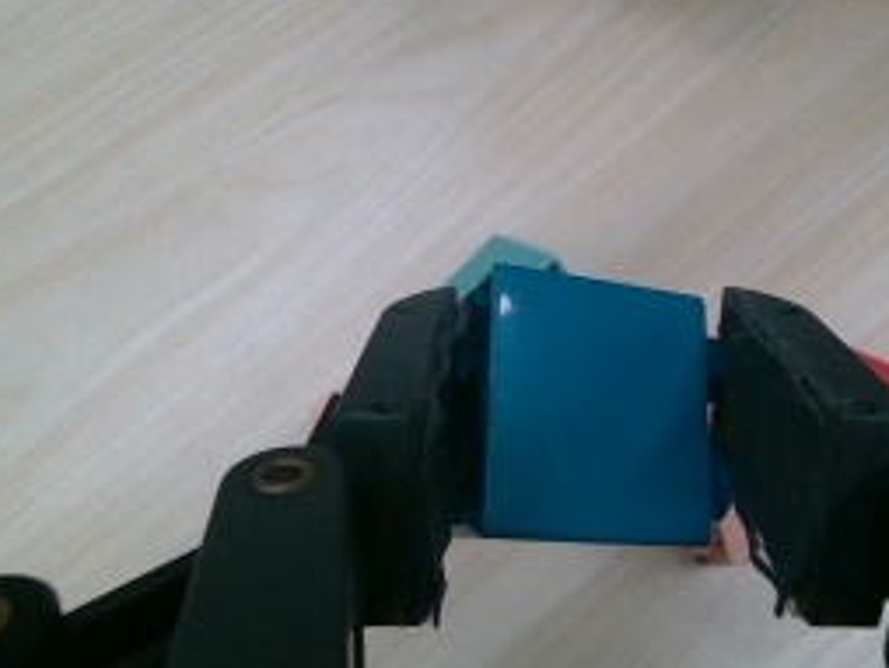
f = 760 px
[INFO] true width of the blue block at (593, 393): 29 mm
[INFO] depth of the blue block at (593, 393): 95 mm
